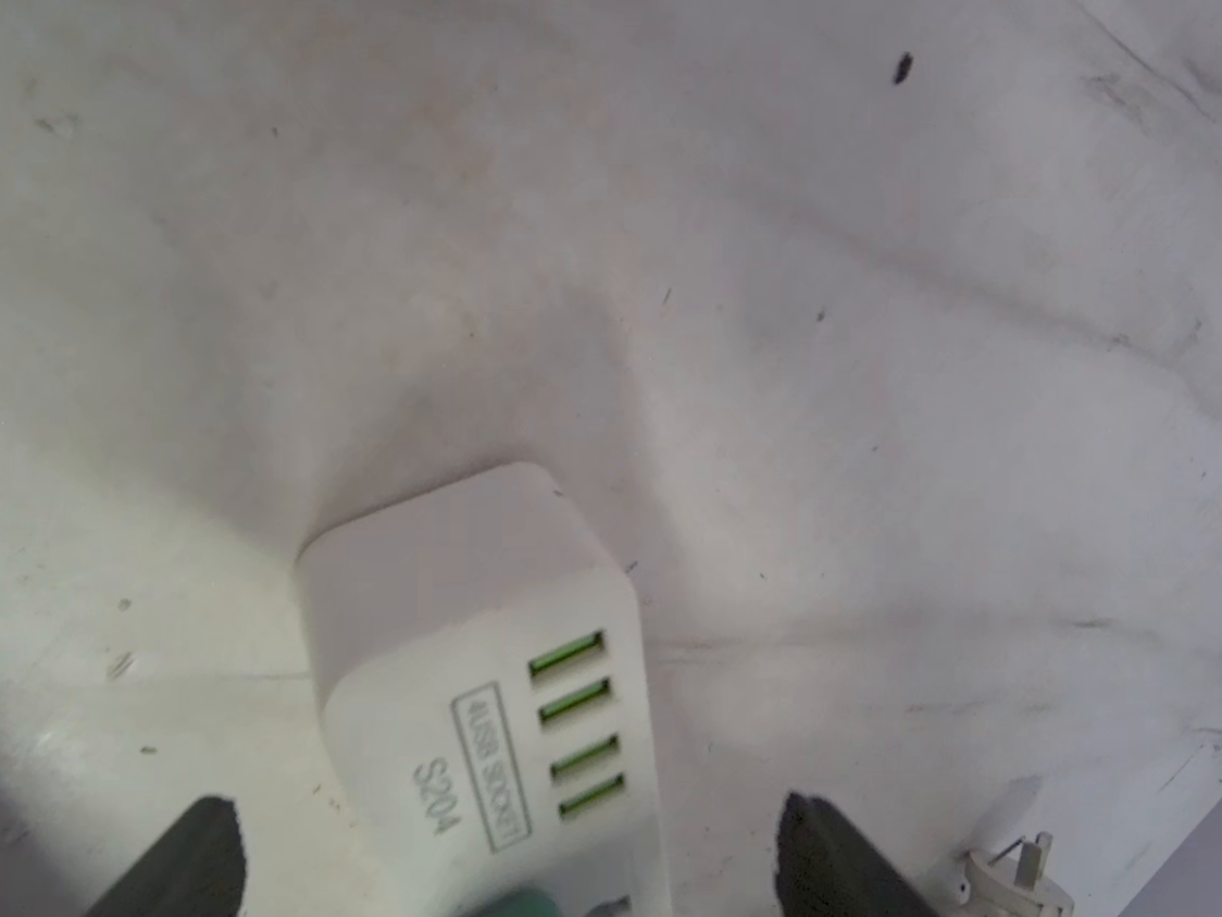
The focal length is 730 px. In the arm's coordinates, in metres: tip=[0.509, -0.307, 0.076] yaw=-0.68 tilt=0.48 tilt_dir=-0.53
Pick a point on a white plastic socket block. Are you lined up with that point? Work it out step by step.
White plastic socket block: at (468, 599)
Spot straight below the gripper: (469, 739)
Offset right in the image ~ 0.002 m
Offset up in the image ~ 0.020 m
Image right, in the arm's axes = (cos(yaw), sin(yaw)) = (cos(-0.68), sin(-0.68)) = (0.778, -0.629)
Image up, in the arm's axes = (-sin(yaw), cos(yaw)) = (0.629, 0.778)
Move = offset right * image right + offset up * image up = 0.002 * (0.778, -0.629) + 0.020 * (0.629, 0.778) = (0.014, 0.014) m
New position = tip + move = (0.509, -0.307) + (0.014, 0.014) = (0.523, -0.293) m
Length of the move = sqrt(0.014**2 + 0.014**2) = 0.01980 m
Lined up (within 0.02 m)? 0.01980 < 0.02, so yes
